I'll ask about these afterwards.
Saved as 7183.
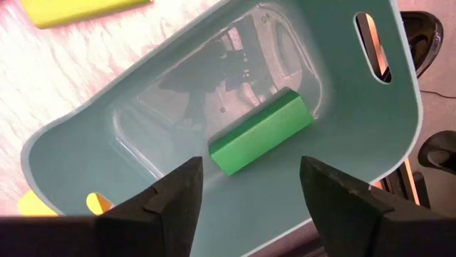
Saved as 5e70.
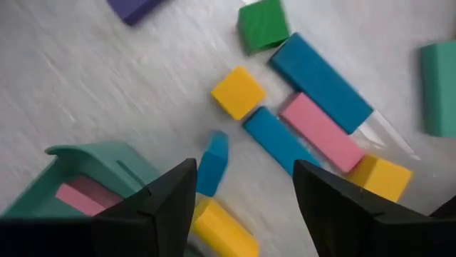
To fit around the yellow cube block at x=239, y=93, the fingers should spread 31 millimetres.
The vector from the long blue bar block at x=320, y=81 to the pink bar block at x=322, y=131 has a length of 40 millimetres.
